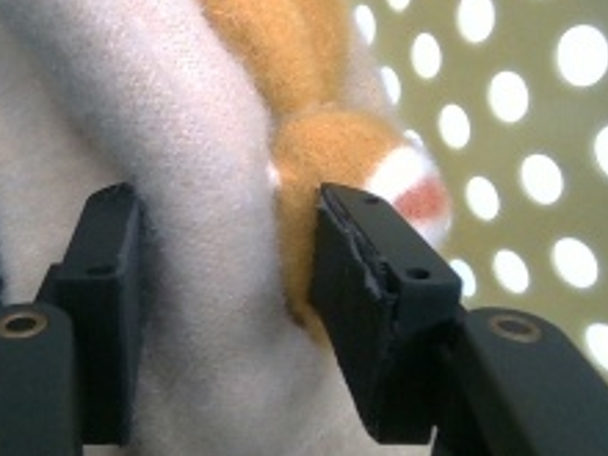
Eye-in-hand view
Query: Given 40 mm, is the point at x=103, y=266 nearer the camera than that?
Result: no
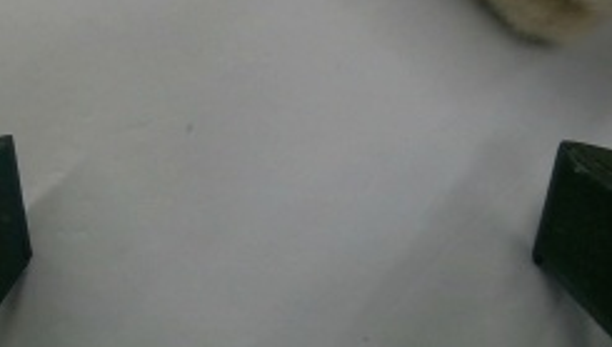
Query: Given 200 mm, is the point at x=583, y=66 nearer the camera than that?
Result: yes
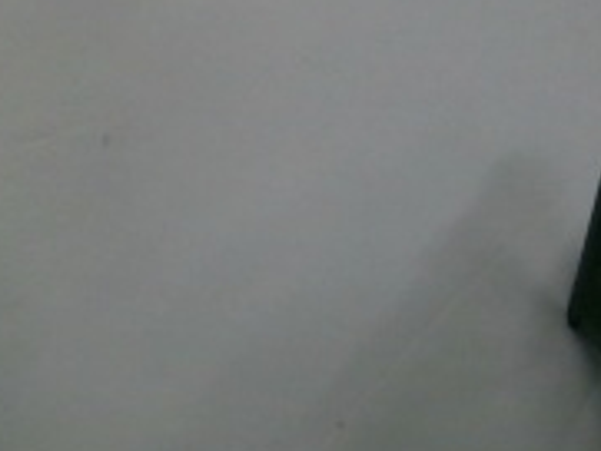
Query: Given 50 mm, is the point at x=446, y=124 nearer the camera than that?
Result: no
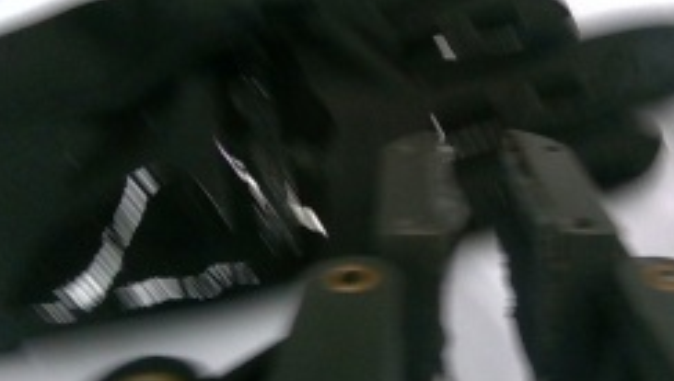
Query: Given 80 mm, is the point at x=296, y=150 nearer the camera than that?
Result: no
